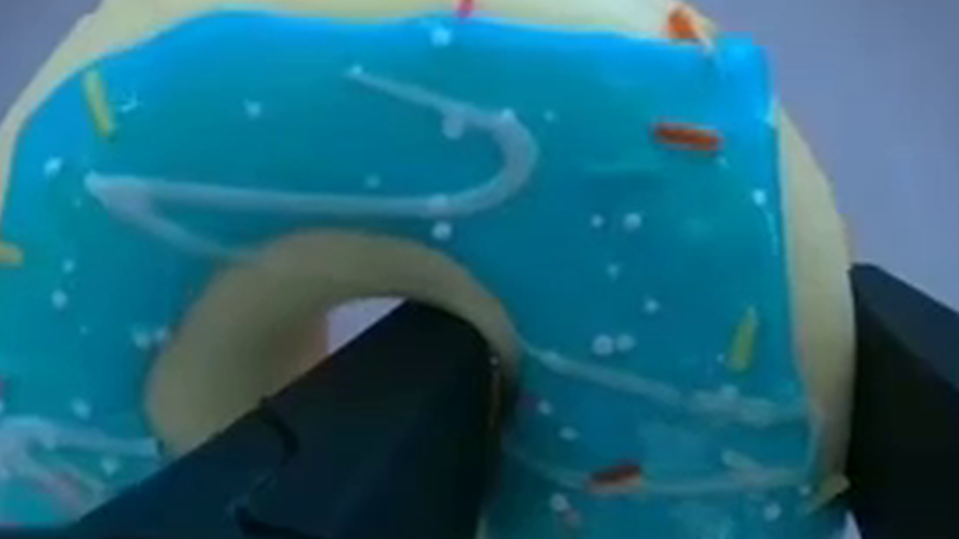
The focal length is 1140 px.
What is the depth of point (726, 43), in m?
0.085
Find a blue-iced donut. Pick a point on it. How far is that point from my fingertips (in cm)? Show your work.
Where the fingertips would meet: pixel (671, 324), depth: about 11.0 cm
Blue-iced donut: pixel (390, 99), depth: about 8.1 cm
Ahead = object depth - fingertip depth = 8.1 - 11.0 = -2.9 cm
Right of the fingertips: about -2.3 cm
Down from the fingertips: about -2.1 cm
Straight-line distance = sqrt(ahead^2 + right^2 + down^2) = sqrt((-2.9)^2 + (-2.3)^2 + (-2.1)^2) = 4.3 cm
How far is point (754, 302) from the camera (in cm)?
8.5
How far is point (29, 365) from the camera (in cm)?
8.9
